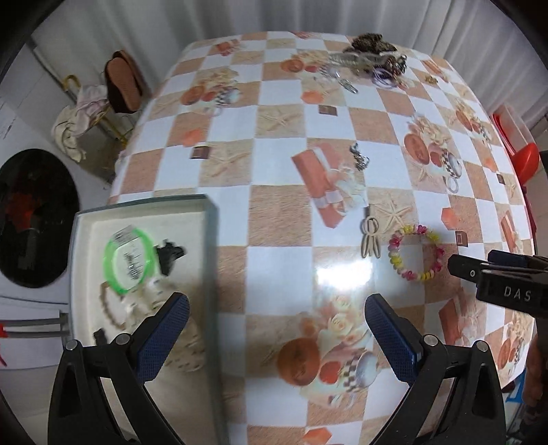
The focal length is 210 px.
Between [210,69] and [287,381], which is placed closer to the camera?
[287,381]

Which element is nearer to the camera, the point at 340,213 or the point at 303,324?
the point at 303,324

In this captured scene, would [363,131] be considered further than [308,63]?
No

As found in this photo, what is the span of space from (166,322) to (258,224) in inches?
5.63

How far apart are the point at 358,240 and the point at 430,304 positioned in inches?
4.53

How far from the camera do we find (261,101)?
257mm

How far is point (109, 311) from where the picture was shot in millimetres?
185

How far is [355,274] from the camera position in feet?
0.64

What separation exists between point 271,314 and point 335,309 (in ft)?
0.20

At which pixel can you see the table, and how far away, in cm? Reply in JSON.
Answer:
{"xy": [281, 267], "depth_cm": 19.9}

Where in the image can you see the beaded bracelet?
[416,252]

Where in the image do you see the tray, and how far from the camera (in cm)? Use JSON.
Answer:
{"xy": [210, 240], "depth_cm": 19.9}

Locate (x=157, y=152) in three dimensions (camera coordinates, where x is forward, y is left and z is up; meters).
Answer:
(0.242, 0.163, 0.112)

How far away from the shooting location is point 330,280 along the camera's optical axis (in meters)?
0.19

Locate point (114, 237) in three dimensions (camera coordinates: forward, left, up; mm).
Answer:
(194, 188, -4)

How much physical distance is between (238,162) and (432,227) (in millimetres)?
240

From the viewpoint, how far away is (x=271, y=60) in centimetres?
28.9

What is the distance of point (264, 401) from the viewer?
165mm

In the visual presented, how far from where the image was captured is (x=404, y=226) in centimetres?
20.1

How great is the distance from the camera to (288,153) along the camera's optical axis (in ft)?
0.76
